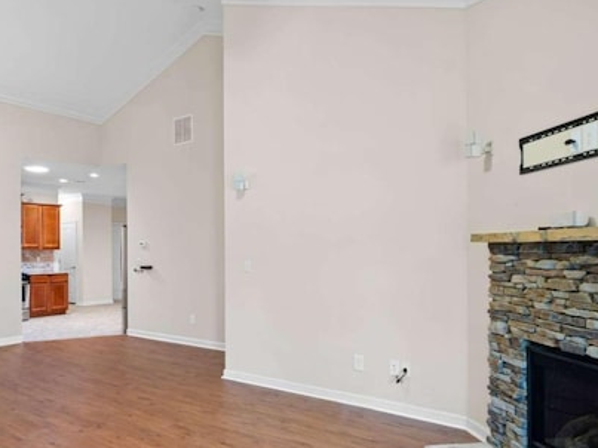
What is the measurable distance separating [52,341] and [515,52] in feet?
21.2

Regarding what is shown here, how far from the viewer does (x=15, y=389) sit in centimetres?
382

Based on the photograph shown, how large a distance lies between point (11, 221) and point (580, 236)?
6.59 m

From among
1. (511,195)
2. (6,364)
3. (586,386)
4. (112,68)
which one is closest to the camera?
(586,386)

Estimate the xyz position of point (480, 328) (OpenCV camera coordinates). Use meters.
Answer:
(1.29, 0.77, 3.23)

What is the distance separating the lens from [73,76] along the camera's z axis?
19.4ft

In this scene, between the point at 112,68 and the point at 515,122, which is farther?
the point at 112,68

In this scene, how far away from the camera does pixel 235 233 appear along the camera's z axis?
14.3 ft

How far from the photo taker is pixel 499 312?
296 centimetres

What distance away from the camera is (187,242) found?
605cm

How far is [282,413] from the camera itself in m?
3.45

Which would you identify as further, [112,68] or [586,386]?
[112,68]

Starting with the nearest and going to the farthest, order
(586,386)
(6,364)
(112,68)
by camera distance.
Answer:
(586,386)
(6,364)
(112,68)

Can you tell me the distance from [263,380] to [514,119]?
3.03 meters

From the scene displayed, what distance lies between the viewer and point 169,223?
622 centimetres

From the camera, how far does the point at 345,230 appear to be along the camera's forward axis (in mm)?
3822

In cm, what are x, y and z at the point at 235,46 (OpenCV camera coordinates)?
(-67, -178, 444)

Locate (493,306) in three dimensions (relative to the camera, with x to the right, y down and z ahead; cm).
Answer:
(129, 56, 302)

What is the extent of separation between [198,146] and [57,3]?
2.27 m

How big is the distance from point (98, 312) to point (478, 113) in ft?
27.7

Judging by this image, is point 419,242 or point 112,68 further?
point 112,68

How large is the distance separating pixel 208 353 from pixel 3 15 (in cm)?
459

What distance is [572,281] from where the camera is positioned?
244 cm
